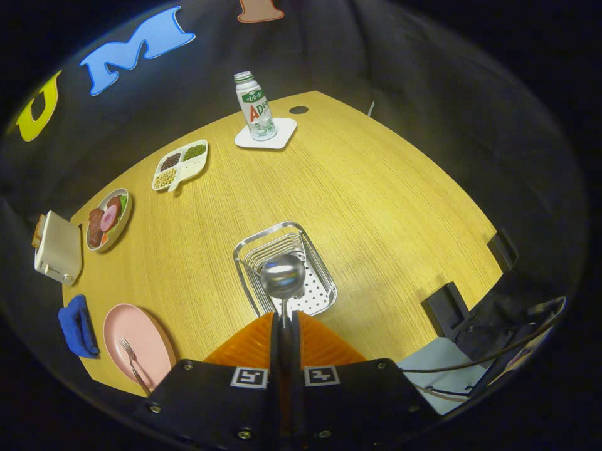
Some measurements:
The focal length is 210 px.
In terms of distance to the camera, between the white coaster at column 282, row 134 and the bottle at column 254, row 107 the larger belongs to the white coaster.
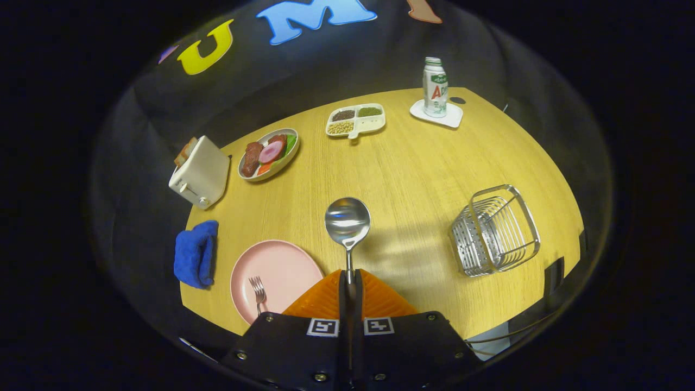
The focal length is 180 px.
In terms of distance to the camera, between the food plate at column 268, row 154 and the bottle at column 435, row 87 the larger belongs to the food plate.
